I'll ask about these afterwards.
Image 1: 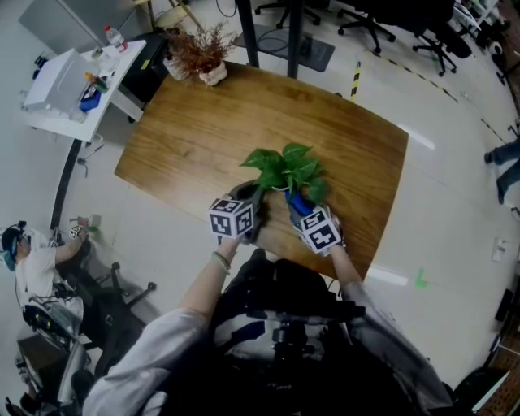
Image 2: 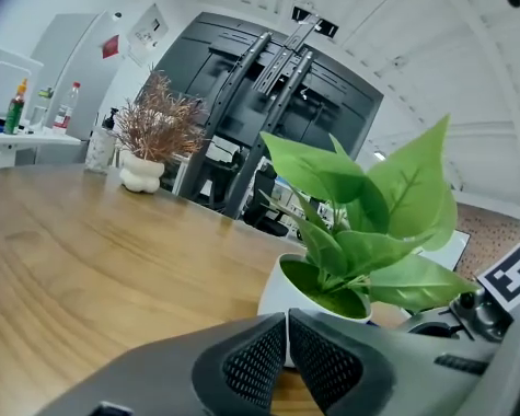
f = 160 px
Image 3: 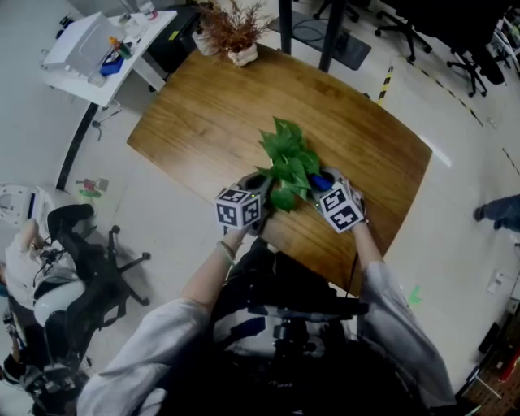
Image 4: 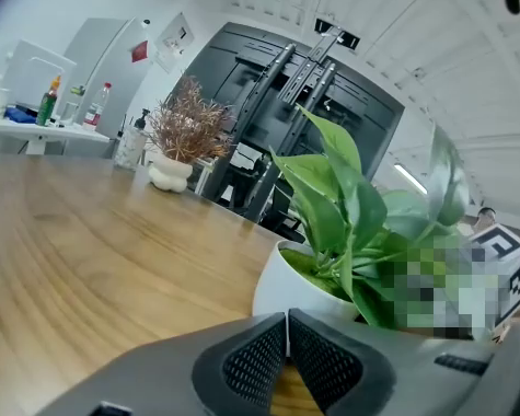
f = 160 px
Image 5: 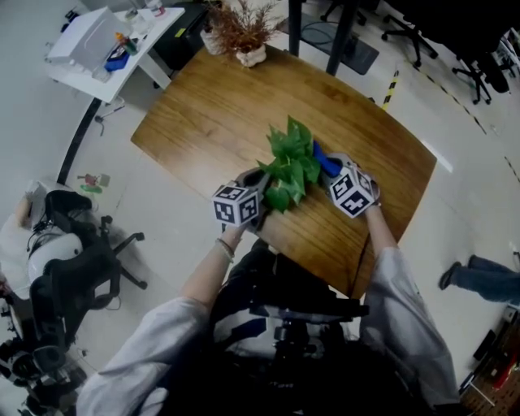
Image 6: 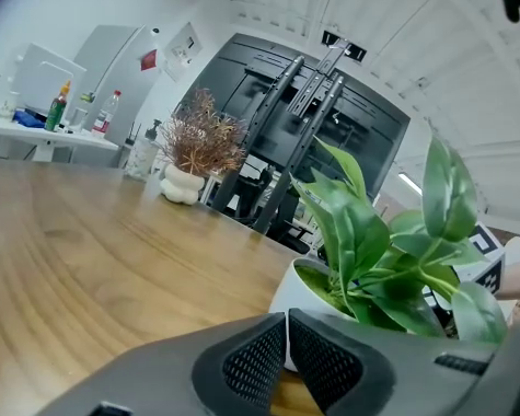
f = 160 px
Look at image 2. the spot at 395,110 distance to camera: 204.1 cm
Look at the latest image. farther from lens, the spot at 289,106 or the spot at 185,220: the spot at 289,106
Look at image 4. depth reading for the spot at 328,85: 63.0 cm
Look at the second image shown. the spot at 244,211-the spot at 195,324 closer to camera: the spot at 195,324
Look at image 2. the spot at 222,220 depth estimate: 46.1 cm
